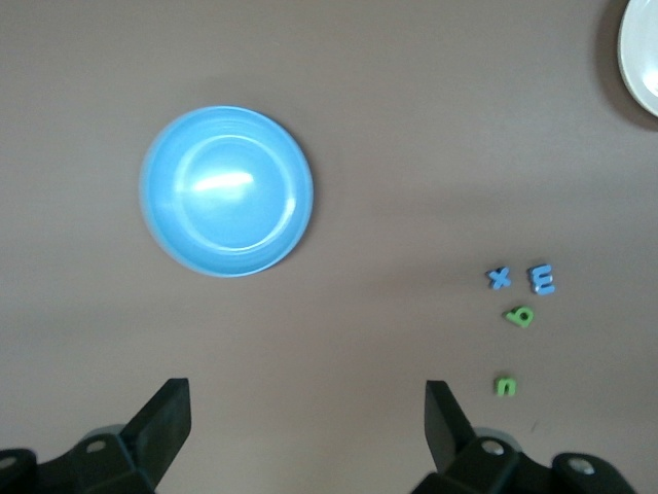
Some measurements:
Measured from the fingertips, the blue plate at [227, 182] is 371 millimetres away.
